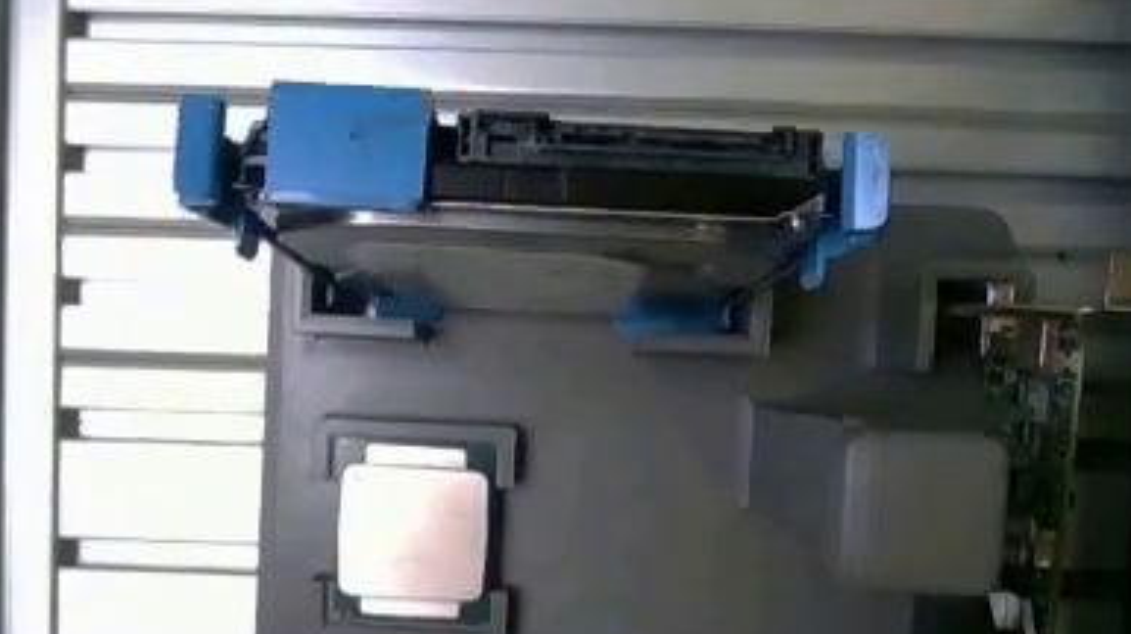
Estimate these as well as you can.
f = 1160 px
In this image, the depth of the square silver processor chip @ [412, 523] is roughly 33 centimetres.
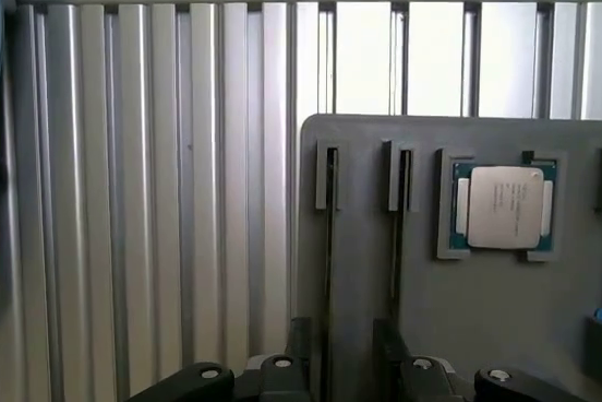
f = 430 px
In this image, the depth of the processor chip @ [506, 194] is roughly 22 centimetres.
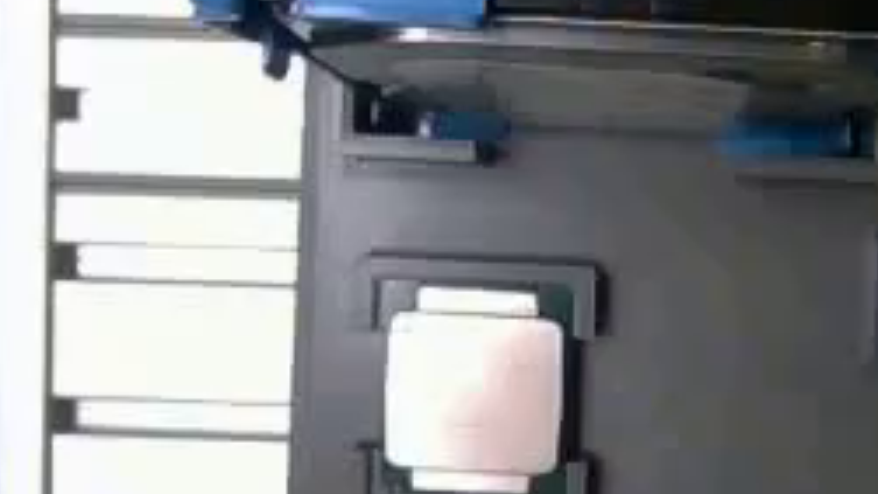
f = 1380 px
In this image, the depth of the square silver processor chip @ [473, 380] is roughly 33 centimetres.
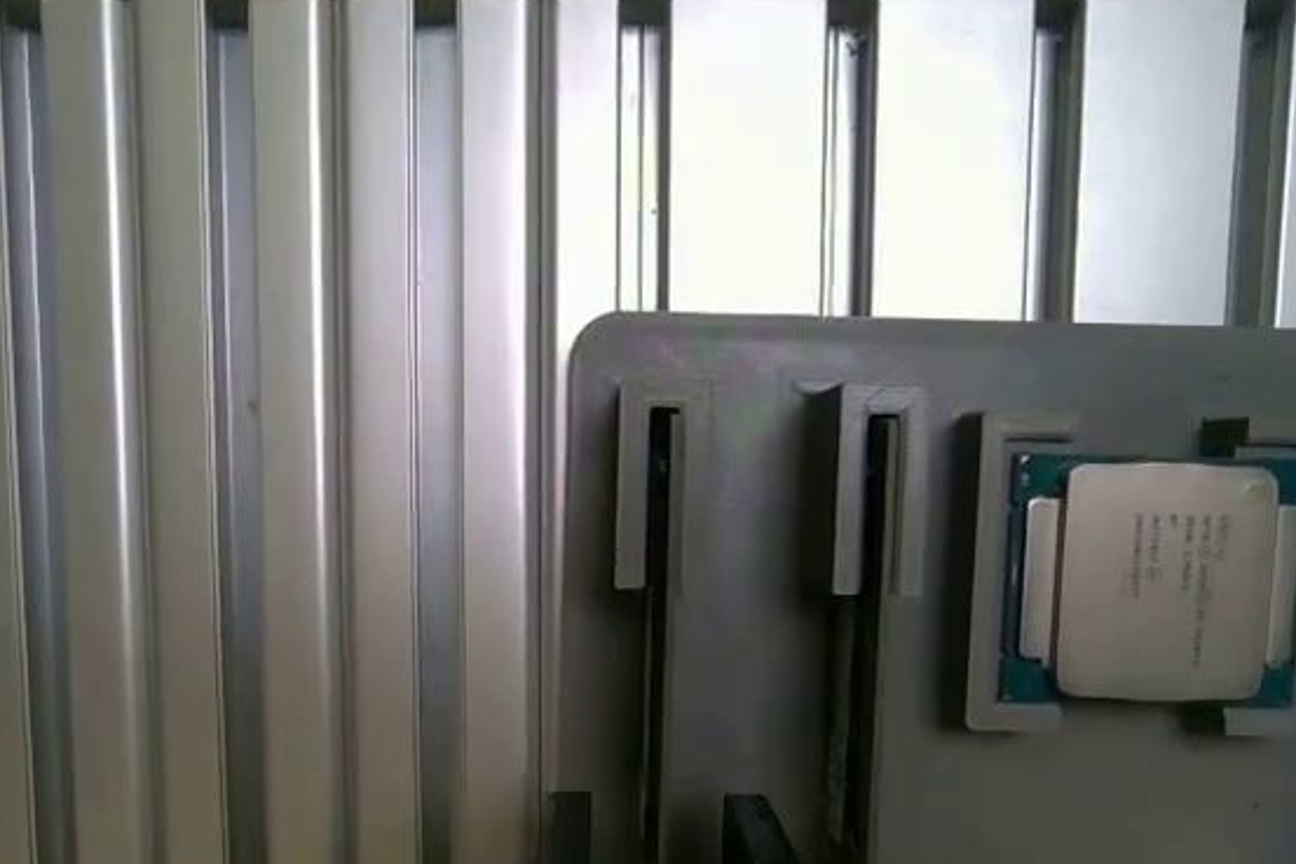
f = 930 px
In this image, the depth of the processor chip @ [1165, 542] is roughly 16 centimetres.
